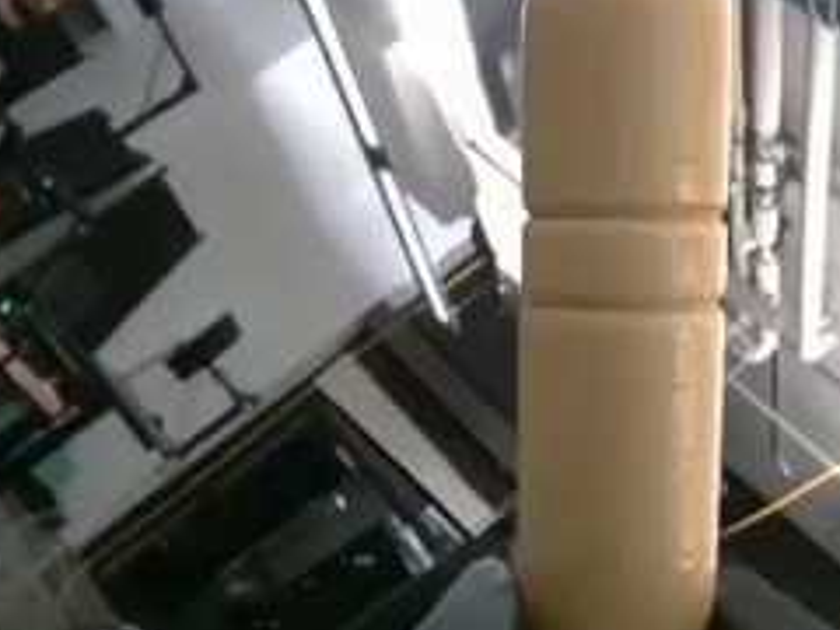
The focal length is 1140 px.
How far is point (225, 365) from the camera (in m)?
5.097
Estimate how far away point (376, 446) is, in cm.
508.9
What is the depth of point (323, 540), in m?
4.978
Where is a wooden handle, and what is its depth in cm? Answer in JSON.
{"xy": [631, 22], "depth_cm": 8.8}
